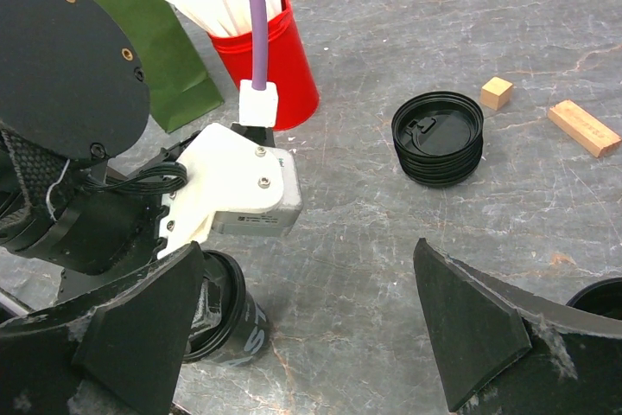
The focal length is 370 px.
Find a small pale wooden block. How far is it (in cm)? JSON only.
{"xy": [571, 118], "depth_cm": 40.6}
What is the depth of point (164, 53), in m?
0.527
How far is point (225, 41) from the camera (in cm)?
43.7
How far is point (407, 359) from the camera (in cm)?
33.4
